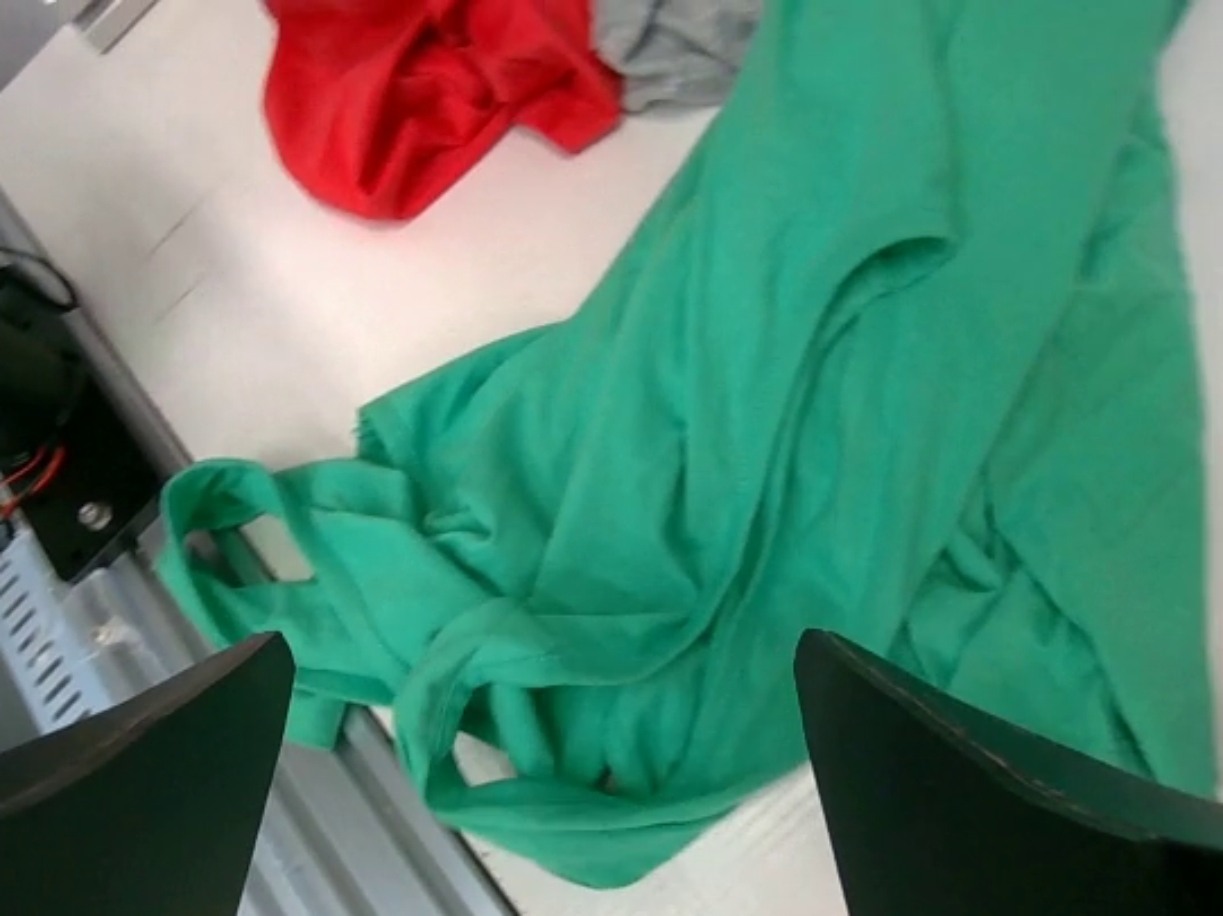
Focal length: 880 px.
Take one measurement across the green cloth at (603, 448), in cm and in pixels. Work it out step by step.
True span ≈ 35.9 cm
Endpoints: (185, 472), (1198, 414)
Apparent span = √((1198 - 185)² + (472 - 414)²) = 1015 px
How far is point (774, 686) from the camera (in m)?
0.290
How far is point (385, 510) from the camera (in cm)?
33.6
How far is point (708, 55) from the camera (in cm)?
34.9
